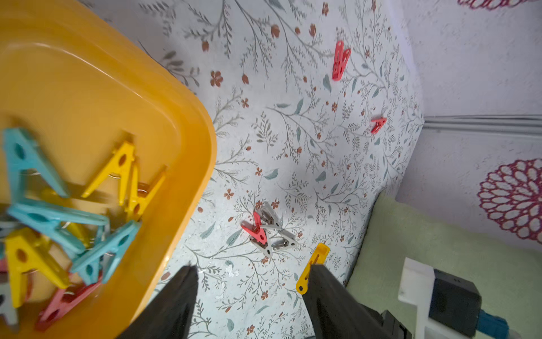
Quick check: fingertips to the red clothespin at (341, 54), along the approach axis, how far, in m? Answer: 0.31 meters
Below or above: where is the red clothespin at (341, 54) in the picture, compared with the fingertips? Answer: Above
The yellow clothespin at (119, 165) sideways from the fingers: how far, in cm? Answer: Left 12 centimeters
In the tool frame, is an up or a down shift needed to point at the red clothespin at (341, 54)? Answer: Up
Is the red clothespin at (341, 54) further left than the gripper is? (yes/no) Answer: No
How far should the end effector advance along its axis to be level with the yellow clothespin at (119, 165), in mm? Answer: 91 millimeters
